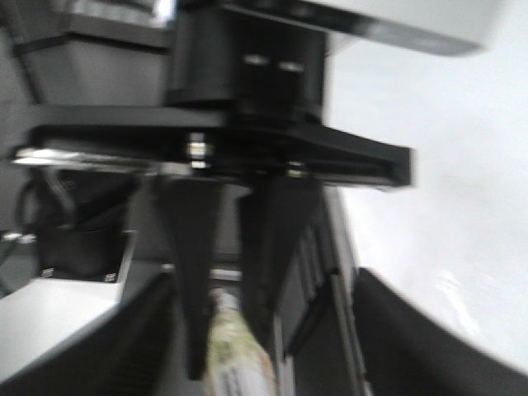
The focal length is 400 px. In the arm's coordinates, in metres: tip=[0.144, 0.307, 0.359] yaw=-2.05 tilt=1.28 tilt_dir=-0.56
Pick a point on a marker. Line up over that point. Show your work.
Marker: pixel (235, 355)
Where the gripper would land: (258, 328)
Offset right in the image ~ -0.007 m
Offset up in the image ~ -0.012 m
Image right, in the arm's axes = (cos(yaw), sin(yaw)) = (cos(-2.05), sin(-2.05)) = (-0.461, -0.887)
Image up, in the arm's axes = (-sin(yaw), cos(yaw)) = (0.887, -0.461)
Move = offset right * image right + offset up * image up = -0.007 * (-0.461, -0.887) + (-0.012) * (0.887, -0.461) = (-0.007, 0.012) m
New position = tip + move = (0.144, 0.307) + (-0.007, 0.012) = (0.137, 0.319) m
Distance to move = sqrt((-0.007)**2 + 0.012**2) = 0.014 m
Already lined up (within 0.02 m)? 0.014 < 0.02, so yes
